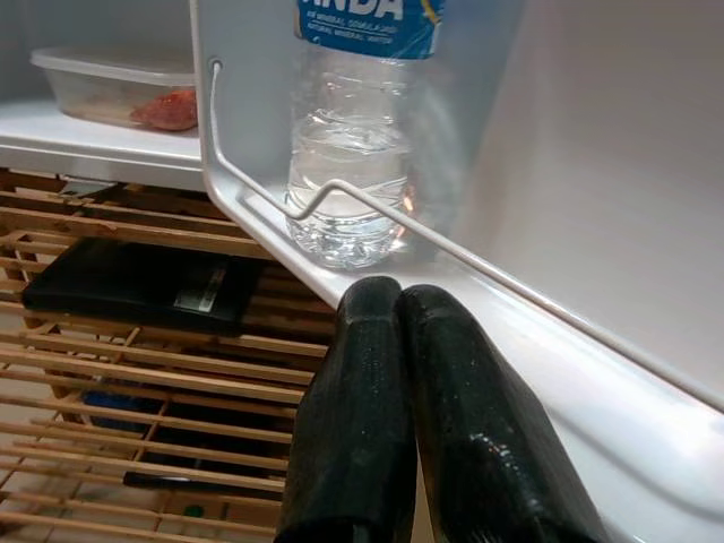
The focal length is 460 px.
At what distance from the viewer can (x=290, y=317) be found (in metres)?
0.591

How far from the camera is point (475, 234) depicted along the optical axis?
0.215m

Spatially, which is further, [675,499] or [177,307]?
[177,307]

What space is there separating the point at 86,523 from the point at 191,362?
0.552 metres

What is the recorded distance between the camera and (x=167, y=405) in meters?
0.738

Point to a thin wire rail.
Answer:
[408, 223]

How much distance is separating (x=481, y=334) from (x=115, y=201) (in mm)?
454

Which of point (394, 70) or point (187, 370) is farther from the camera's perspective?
point (187, 370)

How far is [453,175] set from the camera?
0.212 metres

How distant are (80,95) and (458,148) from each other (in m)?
0.445

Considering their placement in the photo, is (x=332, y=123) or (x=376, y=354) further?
(x=332, y=123)

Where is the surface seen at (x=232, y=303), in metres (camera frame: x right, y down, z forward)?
(-0.156, 0.048, 0.558)

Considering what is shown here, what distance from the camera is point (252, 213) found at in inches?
10.17

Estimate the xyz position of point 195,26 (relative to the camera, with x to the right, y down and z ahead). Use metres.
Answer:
(-0.089, -0.129, 0.247)

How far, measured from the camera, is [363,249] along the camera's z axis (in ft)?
0.699

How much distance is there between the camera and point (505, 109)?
0.187 meters

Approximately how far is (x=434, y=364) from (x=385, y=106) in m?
0.135

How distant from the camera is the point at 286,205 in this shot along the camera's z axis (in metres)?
0.236
